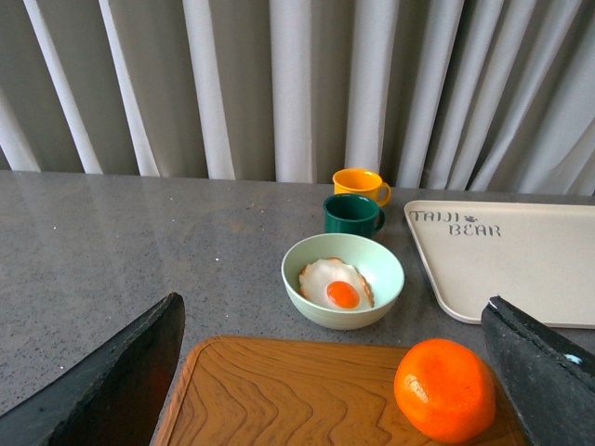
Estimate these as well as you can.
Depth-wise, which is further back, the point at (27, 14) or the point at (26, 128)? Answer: the point at (26, 128)
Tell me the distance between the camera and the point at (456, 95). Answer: 0.579 m
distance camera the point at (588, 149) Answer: 0.612 m
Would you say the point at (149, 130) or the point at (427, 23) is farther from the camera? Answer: the point at (149, 130)
